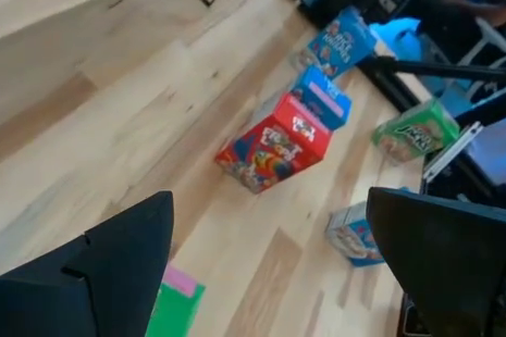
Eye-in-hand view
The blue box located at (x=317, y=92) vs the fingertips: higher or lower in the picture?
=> higher
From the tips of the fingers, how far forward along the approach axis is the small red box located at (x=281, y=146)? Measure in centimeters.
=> 25.3
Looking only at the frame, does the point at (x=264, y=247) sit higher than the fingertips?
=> no
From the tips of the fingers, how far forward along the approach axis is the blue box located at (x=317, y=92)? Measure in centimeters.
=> 30.7
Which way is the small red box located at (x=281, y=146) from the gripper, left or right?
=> right
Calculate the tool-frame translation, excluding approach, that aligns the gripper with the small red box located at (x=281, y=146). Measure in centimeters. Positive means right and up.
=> 3.5, -7.3
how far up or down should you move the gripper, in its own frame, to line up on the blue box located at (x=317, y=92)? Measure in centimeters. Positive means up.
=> -2.7
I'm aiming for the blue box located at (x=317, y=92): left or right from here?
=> right
